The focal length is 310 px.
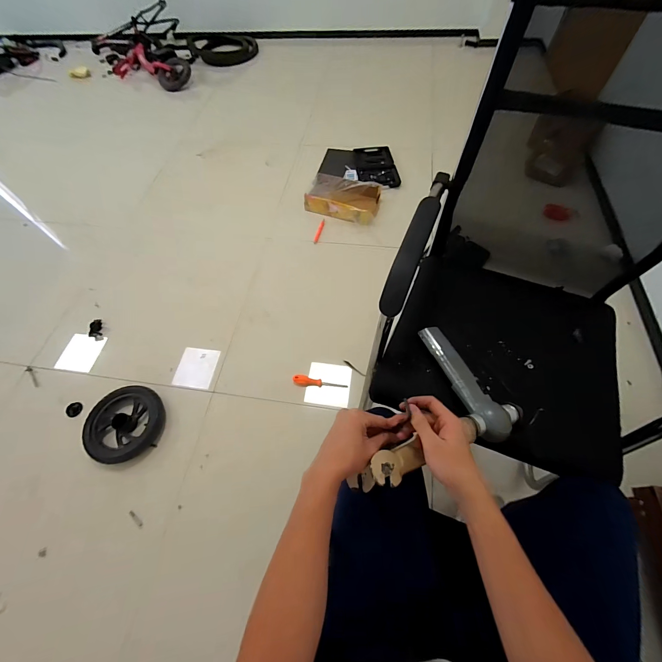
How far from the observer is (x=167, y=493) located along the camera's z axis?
3.318 ft

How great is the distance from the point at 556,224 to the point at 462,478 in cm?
155.3

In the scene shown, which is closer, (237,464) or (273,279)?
(237,464)

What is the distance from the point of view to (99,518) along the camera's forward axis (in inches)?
38.64

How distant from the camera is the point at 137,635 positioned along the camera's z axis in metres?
0.841

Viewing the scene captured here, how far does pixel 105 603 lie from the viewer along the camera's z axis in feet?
2.903

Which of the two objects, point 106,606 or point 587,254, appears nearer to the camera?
point 106,606

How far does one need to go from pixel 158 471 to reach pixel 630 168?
6.696 ft

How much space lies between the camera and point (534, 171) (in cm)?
156.6

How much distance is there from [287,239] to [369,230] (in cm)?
40.5

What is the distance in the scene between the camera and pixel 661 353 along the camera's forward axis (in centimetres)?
111.0

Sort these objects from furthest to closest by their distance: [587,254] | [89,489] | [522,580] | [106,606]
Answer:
[587,254] > [89,489] > [106,606] > [522,580]

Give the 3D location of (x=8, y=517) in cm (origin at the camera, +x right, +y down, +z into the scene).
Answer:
(-104.7, 60.4, 102.0)

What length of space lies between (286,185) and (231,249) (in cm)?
48.6

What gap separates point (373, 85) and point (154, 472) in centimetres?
272.7

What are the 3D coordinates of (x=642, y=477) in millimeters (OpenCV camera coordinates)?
(1001, 471, 1009)

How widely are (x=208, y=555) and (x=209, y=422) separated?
0.395 metres

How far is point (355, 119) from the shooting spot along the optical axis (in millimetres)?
2000

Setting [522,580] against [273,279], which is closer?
[522,580]

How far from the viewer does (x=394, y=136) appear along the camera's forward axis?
1872 millimetres

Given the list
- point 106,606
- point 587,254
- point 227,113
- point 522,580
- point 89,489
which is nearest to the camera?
point 522,580

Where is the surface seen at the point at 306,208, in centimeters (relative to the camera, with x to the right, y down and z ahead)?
(-12.8, -62.6, 160.8)

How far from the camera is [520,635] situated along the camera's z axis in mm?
308
